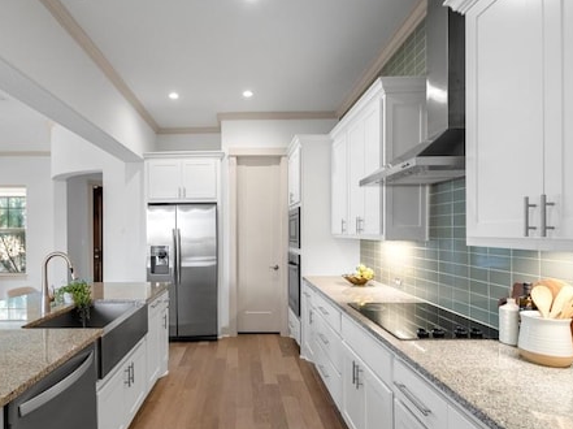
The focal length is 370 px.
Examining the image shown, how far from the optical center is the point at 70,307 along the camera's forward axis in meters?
2.25

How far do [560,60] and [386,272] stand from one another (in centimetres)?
240

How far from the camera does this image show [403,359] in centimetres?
154

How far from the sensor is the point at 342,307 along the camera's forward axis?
248 centimetres

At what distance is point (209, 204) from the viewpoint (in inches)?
184

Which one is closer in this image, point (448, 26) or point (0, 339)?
point (0, 339)

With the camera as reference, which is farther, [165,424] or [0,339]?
[165,424]

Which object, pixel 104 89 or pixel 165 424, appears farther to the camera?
pixel 104 89

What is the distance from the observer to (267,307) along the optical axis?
16.4ft

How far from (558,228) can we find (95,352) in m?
1.92

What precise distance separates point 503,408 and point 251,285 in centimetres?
408

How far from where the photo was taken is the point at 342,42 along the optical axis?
3363 millimetres

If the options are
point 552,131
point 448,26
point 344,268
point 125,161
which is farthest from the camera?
point 125,161

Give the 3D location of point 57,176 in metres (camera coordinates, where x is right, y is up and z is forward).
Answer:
(-3.45, 0.57, 5.24)

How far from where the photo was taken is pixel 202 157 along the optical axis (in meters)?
4.79

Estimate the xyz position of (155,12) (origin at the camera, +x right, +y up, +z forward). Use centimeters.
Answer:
(-97, 145, 272)

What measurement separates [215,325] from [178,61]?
3.04 meters

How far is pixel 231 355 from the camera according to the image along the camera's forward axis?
4.03m

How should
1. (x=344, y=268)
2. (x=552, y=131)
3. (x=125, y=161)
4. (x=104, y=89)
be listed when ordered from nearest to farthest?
(x=552, y=131) → (x=104, y=89) → (x=344, y=268) → (x=125, y=161)

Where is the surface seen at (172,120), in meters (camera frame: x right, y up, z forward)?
(-1.61, 1.29, 5.10)

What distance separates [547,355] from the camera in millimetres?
1381

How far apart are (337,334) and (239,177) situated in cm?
294

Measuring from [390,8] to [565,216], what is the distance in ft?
7.36
